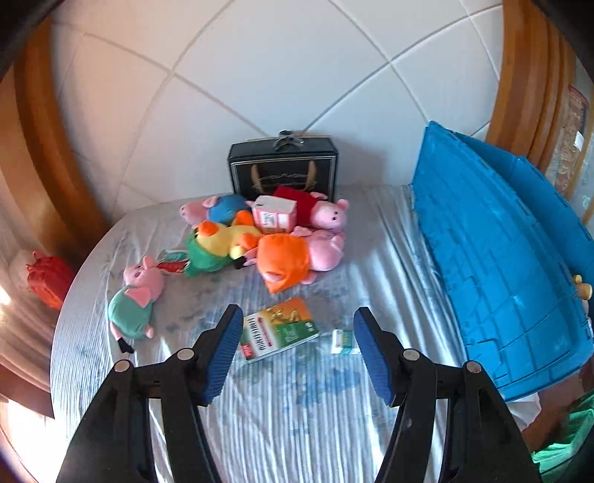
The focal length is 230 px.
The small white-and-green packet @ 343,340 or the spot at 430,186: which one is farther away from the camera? the spot at 430,186
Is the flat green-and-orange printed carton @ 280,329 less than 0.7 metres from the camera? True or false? true
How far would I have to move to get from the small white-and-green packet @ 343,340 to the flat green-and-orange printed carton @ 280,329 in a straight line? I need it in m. 0.115 metres
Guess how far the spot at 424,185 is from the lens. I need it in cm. 47.5 centimetres
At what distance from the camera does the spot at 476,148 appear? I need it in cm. 42.6 centimetres
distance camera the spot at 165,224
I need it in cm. 62.4 centimetres
